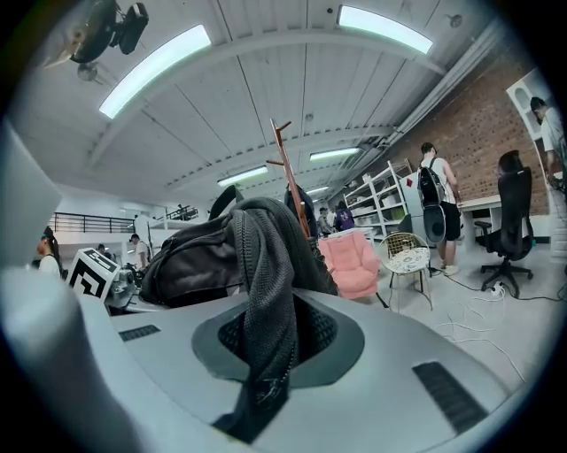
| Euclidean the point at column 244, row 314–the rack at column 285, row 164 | 0.66 m |
